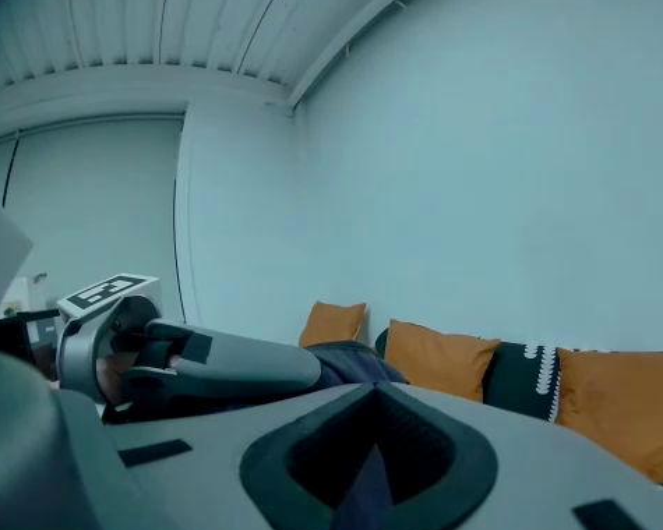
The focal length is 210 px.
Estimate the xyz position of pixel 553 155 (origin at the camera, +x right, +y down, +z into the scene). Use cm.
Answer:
(73.4, -40.7, 43.6)

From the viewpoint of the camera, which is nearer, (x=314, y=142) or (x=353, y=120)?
(x=353, y=120)

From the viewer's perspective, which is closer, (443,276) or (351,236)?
(443,276)

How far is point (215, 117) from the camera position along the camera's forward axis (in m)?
1.581

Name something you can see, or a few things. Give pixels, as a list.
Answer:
- dark strap (356, 516)
- bag (345, 366)

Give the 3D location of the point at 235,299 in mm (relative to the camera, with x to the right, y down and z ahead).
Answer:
(-732, 248, 1568)

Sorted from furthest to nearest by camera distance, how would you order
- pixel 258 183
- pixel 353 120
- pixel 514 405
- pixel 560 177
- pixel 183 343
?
pixel 258 183 → pixel 353 120 → pixel 514 405 → pixel 560 177 → pixel 183 343

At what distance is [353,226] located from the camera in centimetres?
137.2

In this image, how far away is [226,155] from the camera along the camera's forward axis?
5.331ft

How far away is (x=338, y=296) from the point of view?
1.554m

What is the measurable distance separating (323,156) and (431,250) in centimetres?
125.0

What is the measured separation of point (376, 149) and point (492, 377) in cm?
131.7

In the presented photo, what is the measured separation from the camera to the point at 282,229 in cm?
179.4

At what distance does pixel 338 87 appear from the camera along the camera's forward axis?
1.479 meters

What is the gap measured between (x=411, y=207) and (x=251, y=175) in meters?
1.369

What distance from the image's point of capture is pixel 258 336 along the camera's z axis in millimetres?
1604

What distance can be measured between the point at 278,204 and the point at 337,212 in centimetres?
58.0

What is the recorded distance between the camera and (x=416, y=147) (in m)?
0.935
